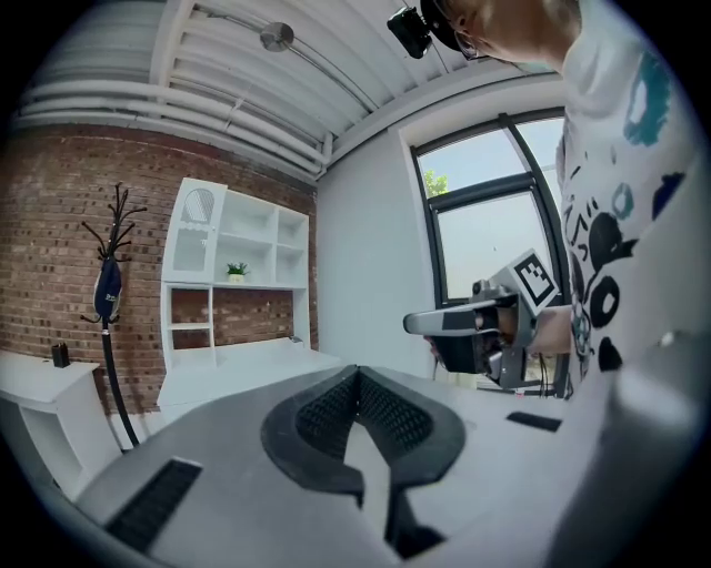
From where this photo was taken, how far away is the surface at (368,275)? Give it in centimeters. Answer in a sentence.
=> The surface at (368,275) sits 138.2 cm from the camera.
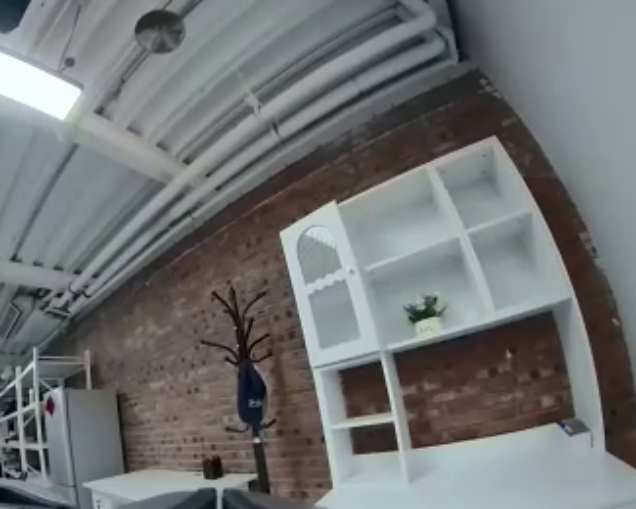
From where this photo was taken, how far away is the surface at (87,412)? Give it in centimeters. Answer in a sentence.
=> The surface at (87,412) sits 171.0 cm from the camera.
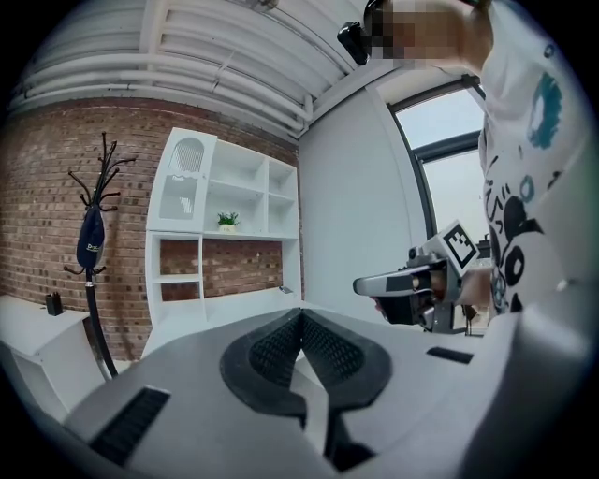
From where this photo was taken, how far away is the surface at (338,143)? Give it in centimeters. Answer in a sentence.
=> The surface at (338,143) sits 126.7 cm from the camera.
